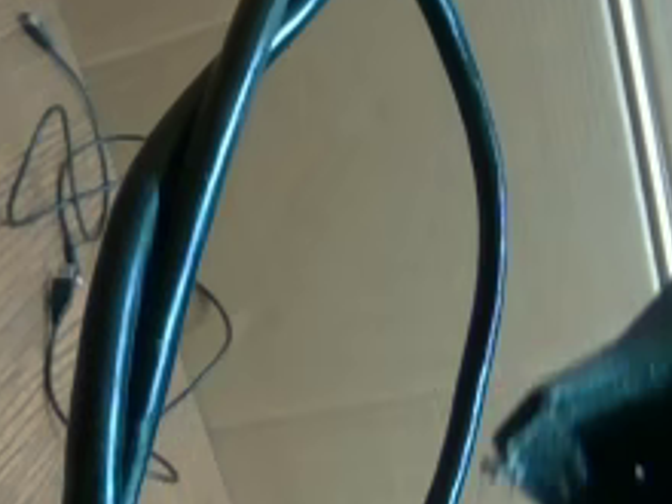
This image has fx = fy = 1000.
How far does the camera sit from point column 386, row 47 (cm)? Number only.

87

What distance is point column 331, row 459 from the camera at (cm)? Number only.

101

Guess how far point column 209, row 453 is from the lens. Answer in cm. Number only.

100

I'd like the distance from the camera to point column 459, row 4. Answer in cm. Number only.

86

